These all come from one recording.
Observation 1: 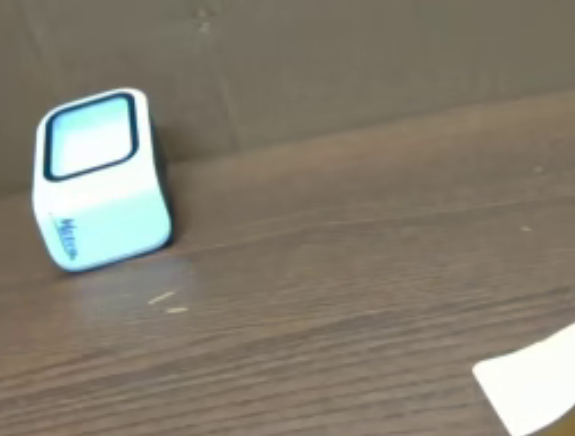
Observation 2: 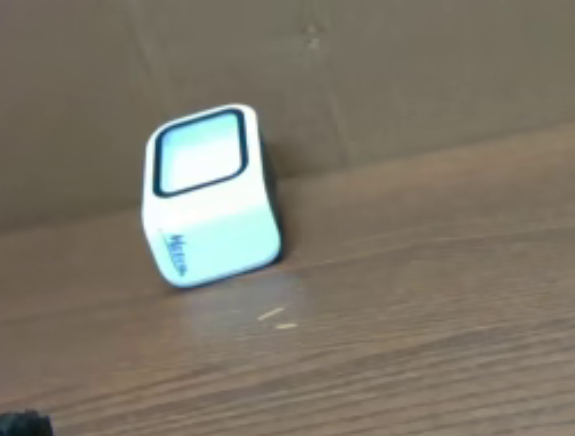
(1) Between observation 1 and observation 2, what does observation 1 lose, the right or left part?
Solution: left
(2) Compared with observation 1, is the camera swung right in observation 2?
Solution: no
